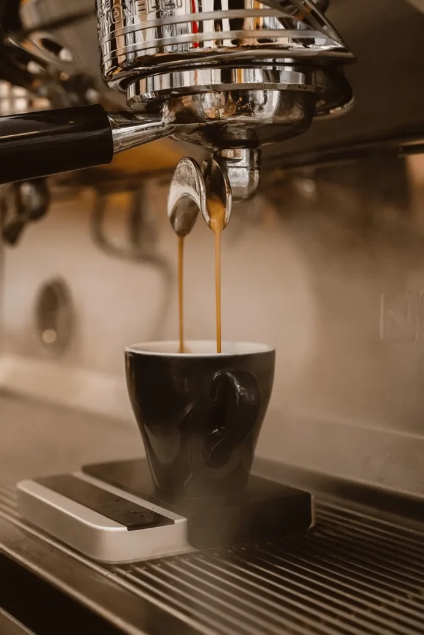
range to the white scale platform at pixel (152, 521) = 564 mm
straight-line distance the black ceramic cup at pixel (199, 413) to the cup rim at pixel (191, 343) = 79 mm
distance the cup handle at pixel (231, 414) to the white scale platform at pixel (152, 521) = 59 mm
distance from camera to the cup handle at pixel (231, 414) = 569 mm
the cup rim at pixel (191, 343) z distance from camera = 642 mm
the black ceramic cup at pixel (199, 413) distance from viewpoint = 569 mm
